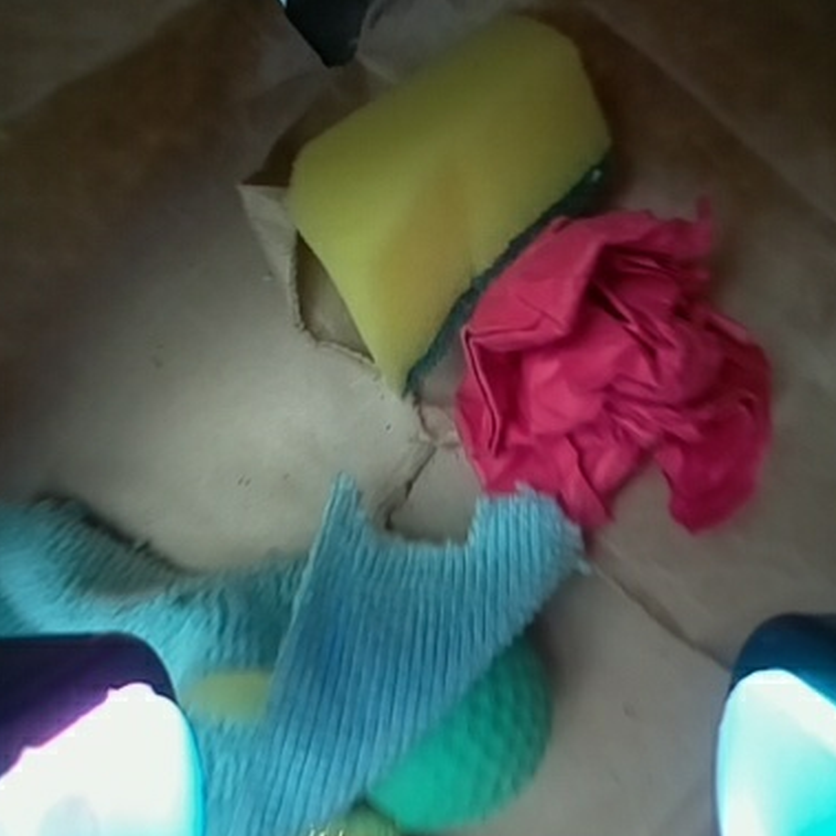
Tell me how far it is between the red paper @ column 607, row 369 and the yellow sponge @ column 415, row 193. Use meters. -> 0.040 meters
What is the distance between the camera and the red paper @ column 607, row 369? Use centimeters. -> 10.3 centimeters
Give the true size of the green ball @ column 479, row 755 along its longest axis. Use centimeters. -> 3.4 centimeters
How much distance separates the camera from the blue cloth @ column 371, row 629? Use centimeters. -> 11.7 centimeters
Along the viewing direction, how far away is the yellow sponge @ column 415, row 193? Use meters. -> 0.112 meters
